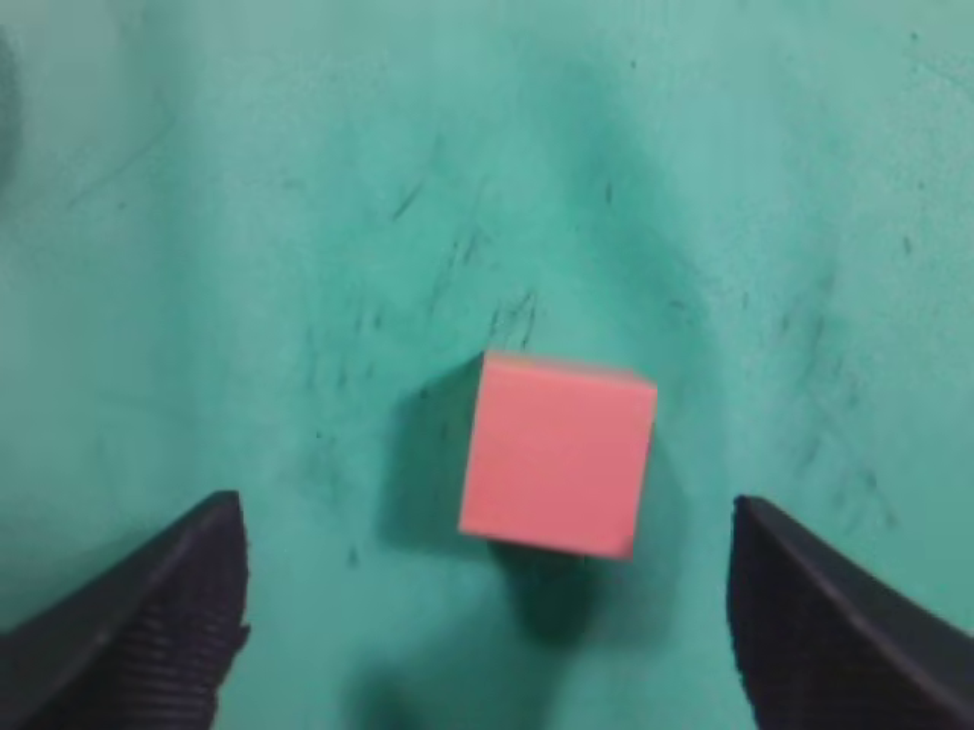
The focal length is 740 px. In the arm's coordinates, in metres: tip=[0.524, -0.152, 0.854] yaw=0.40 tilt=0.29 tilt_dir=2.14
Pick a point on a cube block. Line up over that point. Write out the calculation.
Cube block: pixel (559, 455)
Where the gripper would land: (485, 472)
Error right in the image ≈ 0.012 m
Error up in the image ≈ 0.003 m
Image right, in the arm's axes = (cos(yaw), sin(yaw)) = (cos(0.40), sin(0.40)) = (0.921, 0.389)
Image up, in the arm's axes = (-sin(yaw), cos(yaw)) = (-0.389, 0.921)
Move = error right · image right + error up · image up = 0.012 · (0.921, 0.389) + 0.003 · (-0.389, 0.921) = (0.010, 0.007) m
New position = tip + move = (0.524, -0.152) + (0.010, 0.007) = (0.534, -0.145) m
Distance to move = √(0.010² + 0.007²) = 0.012 m
Lined up before the move (within 0.02 m)? 0.012 < 0.02, so yes
